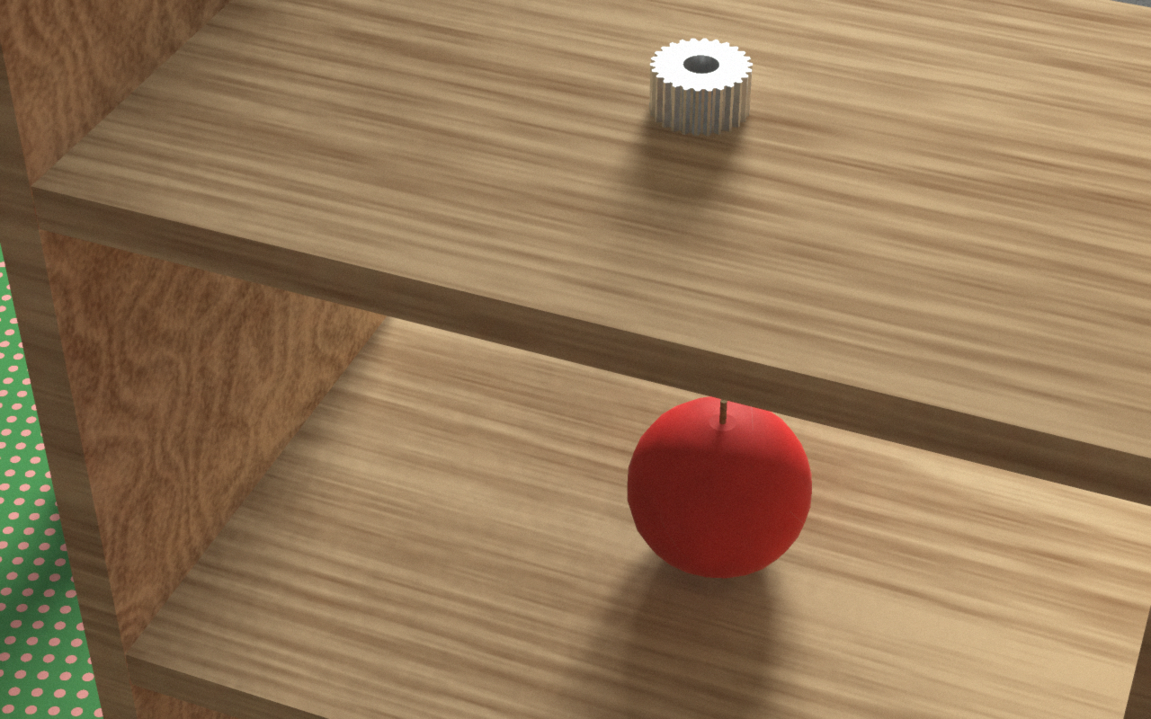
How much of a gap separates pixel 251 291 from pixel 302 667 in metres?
0.142

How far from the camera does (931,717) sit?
728 mm

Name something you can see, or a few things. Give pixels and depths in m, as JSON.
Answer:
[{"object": "gear", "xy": [700, 87], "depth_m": 0.636}]

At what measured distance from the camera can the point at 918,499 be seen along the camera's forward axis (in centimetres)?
81.6

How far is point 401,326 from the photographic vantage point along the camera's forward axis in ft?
2.964

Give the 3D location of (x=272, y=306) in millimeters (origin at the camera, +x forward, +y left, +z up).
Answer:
(799, 117, 20)

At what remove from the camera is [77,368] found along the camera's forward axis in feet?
2.214

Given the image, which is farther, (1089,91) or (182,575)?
(182,575)

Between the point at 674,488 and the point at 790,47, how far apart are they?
0.540ft

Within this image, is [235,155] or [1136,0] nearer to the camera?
[235,155]

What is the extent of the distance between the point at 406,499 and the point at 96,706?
0.959ft

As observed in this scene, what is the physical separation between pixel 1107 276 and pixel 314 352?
36.5 centimetres

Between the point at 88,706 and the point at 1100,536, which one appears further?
the point at 88,706

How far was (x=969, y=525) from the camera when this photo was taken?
2.639ft

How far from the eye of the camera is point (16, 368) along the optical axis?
1231 mm

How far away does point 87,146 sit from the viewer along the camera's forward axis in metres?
0.642

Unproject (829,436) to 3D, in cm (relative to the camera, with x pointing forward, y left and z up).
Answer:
(84.6, -10.4, -3.1)

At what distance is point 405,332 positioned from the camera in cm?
90.0
